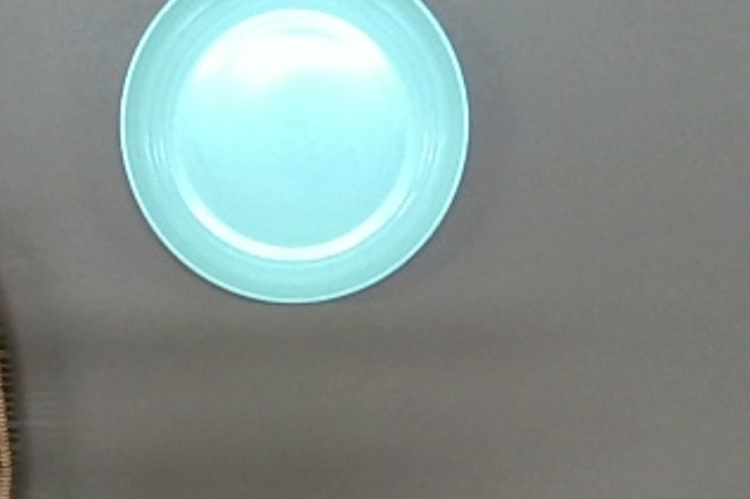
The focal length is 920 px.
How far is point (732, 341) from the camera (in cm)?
56.9
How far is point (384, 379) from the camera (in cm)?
57.8
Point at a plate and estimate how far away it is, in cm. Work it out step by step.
Location: (294, 126)
Edges: (121, 124), (467, 124)
Size in pixels = 467 - 121 = 346 px
True size ≈ 19.7 cm
Depth = focal length * true size / size in pixels = 920 * 19.7 / 346 = 52.4 cm
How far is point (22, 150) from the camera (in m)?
0.549
